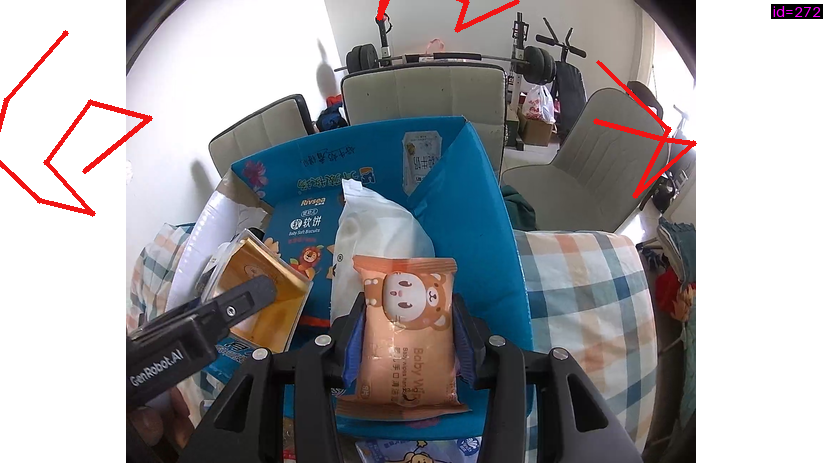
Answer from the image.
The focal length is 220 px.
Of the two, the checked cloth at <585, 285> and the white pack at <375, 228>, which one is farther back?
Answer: the checked cloth
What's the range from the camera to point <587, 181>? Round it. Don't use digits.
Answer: sixty-one centimetres
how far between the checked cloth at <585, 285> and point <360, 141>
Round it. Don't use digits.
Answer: thirty centimetres
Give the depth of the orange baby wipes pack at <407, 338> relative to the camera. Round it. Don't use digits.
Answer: ten centimetres
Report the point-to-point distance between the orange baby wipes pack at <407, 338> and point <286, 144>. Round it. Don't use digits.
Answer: twenty-six centimetres
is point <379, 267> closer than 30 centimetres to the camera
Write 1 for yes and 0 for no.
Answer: 1
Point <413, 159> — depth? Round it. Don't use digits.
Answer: twenty-three centimetres
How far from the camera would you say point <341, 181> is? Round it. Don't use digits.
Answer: twenty-five centimetres
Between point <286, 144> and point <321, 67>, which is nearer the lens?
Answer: point <286, 144>
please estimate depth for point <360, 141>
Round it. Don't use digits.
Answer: twenty-two centimetres
